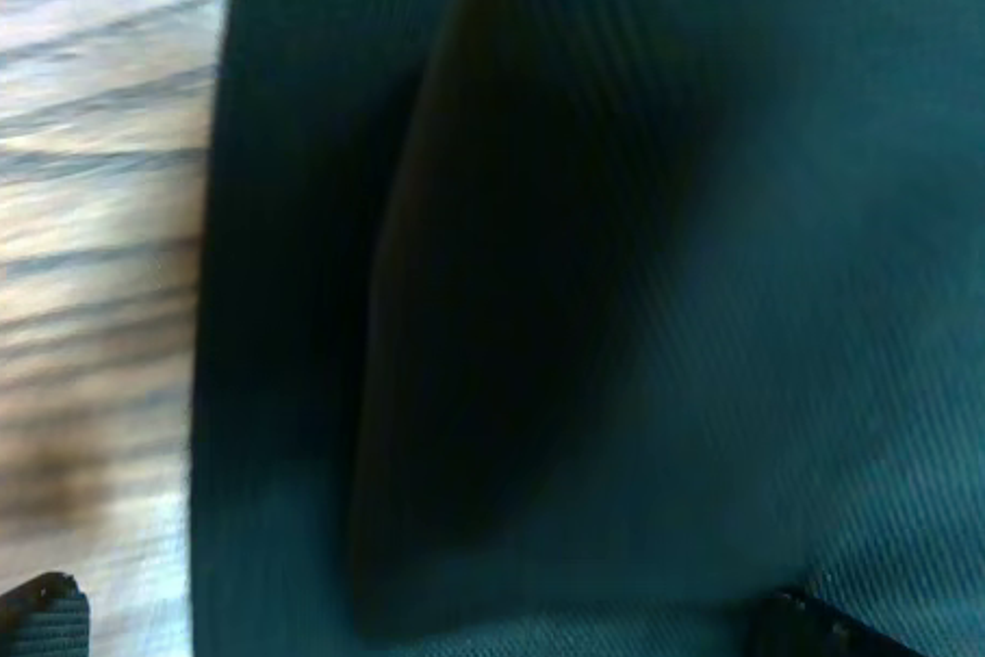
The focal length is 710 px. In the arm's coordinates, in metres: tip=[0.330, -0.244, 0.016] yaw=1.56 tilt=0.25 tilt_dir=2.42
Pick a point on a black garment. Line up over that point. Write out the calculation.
Black garment: pixel (454, 588)
Going straight down, the gripper lands at: (405, 566)
Error right in the picture ≈ 0.008 m
Error up in the picture ≈ -0.004 m
Picture right, in the arm's axes = (cos(yaw), sin(yaw)) = (cos(1.56), sin(1.56)) = (0.011, 1.000)
Picture up, in the arm's axes = (-sin(yaw), cos(yaw)) = (-1.000, 0.011)
Move = error right × picture right + error up × picture up = 0.008 × (0.011, 1.000) + (-0.004) × (-1.000, 0.011) = (0.004, 0.008) m
Goal = tip + move = (0.330, -0.244) + (0.004, 0.008) = (0.334, -0.236) m
Distance to move = √(0.004² + 0.008²) = 0.009 m
Lined up to begin with (within 0.02 m)? 0.009 < 0.02, so yes
